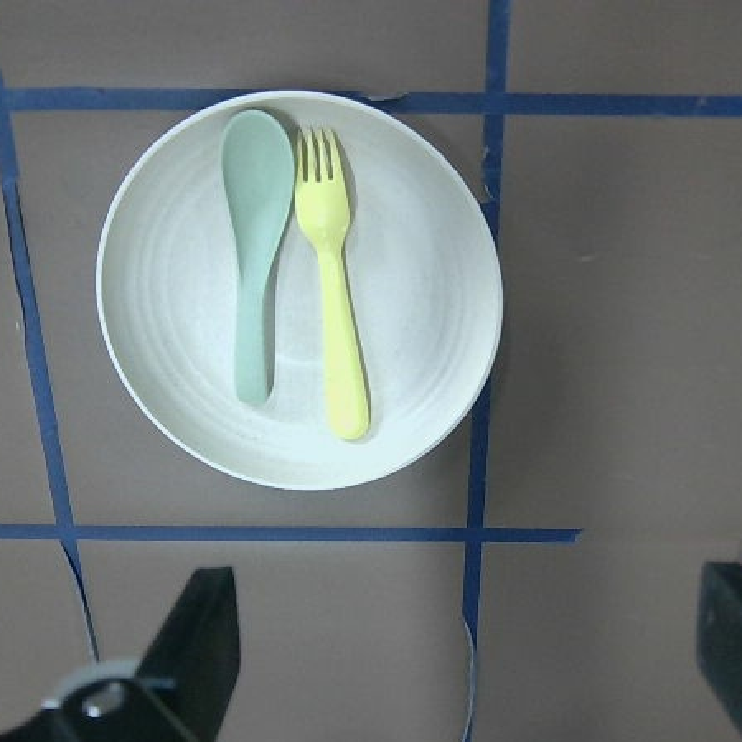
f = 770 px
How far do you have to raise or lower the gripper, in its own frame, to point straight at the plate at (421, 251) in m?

0.061 up

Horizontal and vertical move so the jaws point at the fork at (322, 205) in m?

0.059 to the left / 0.083 up

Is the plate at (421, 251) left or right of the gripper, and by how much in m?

0.012 to the left

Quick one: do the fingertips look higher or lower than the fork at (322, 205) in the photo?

lower

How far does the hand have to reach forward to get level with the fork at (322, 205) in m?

0.227

